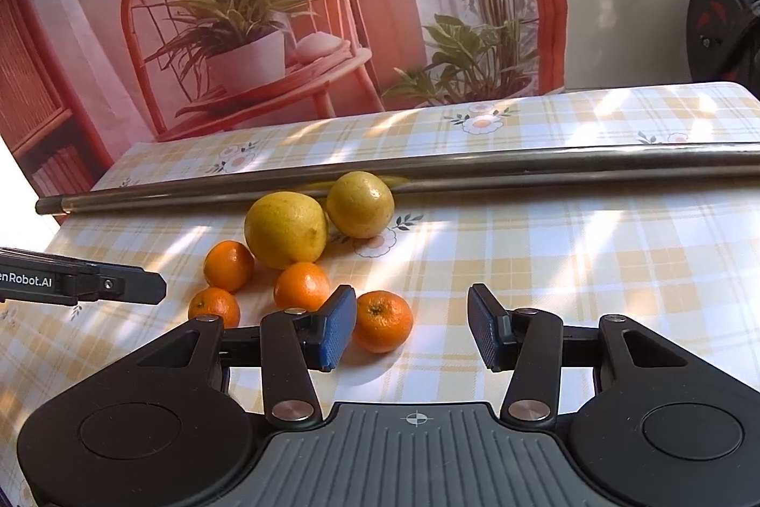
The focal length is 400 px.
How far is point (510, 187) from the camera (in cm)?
29.2
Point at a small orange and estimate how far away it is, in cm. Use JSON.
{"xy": [383, 316], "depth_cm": 20.9}
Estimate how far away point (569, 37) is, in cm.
122.0
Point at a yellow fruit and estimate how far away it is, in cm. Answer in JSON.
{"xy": [285, 224], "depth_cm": 25.5}
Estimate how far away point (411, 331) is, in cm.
22.7
